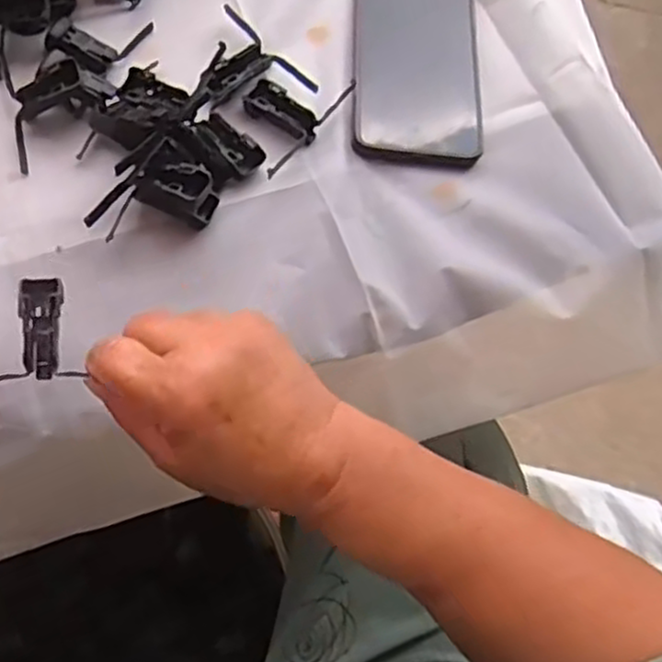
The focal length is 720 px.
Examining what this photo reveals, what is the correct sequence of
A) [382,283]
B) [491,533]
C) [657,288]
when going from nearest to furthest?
[491,533] < [382,283] < [657,288]

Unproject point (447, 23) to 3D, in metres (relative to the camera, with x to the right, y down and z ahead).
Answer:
(0.069, -0.199, 0.490)

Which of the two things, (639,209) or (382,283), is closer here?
(382,283)

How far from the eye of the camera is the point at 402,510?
0.316 metres

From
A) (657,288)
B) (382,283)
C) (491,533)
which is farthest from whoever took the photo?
(657,288)

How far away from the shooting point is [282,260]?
406 millimetres

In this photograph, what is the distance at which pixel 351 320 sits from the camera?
40.7 cm

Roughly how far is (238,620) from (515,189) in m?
0.347

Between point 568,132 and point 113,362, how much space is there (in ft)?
1.057

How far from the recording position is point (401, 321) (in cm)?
41.6

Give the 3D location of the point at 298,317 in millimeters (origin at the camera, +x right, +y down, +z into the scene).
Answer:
(-21, -8, 400)

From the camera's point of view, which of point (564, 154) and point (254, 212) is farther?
point (564, 154)

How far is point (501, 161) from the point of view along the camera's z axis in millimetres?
464

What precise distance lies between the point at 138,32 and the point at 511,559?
36.3cm

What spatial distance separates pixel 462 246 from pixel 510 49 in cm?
15.5

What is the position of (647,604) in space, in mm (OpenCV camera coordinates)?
(126, 113, 343)

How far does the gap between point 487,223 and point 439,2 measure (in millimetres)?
158

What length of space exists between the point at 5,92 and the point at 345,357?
255 mm

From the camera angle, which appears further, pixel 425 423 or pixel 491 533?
pixel 425 423

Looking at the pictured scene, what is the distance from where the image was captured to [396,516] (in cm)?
31.5

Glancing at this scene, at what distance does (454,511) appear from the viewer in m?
0.323

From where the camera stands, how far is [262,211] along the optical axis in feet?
1.377

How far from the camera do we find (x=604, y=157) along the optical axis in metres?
0.476
